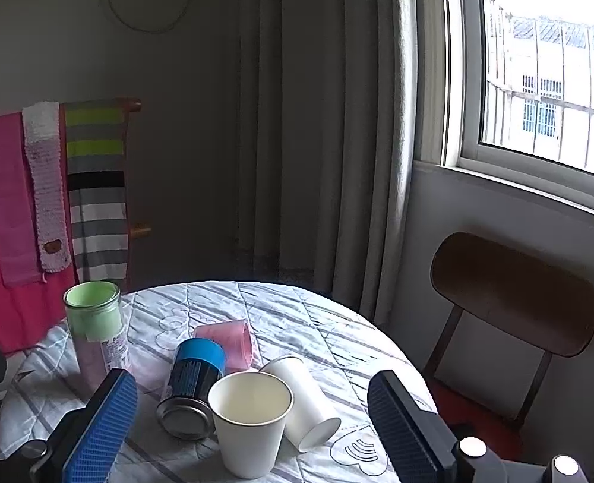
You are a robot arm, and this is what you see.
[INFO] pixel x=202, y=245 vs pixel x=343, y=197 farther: pixel x=202, y=245
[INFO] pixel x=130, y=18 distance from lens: 120.2 cm
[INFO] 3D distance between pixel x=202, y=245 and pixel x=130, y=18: 110.3 cm
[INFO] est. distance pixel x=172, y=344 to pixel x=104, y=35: 134.4 cm
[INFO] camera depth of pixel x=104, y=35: 116.3 cm
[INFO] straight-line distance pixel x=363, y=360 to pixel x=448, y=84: 76.8 cm
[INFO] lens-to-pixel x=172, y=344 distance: 47.4 cm
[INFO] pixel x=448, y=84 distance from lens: 85.7 cm
